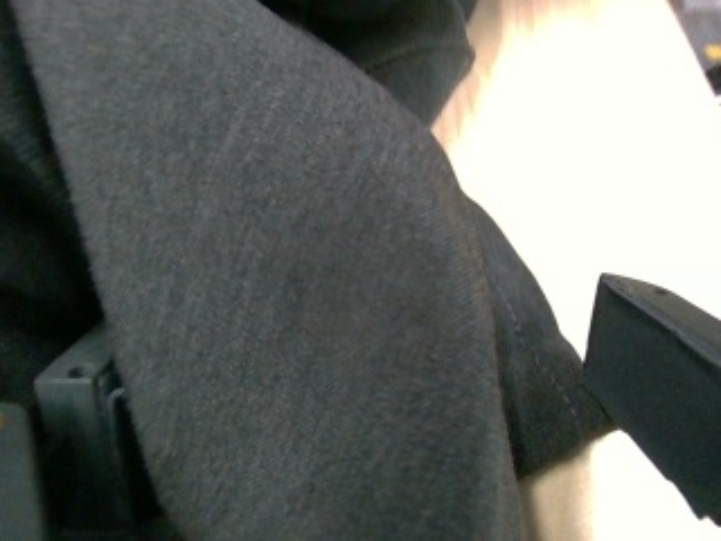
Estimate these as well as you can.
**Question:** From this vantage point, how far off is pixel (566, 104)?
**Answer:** Its depth is about 16.3 cm.

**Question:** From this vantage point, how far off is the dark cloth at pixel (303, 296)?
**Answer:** 6.4 cm from the camera.

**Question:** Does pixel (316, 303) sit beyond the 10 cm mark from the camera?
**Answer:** no

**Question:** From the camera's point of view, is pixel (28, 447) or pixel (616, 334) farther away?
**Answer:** Pixel (616, 334) is further away.

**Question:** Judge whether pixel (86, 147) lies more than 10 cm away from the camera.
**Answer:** no

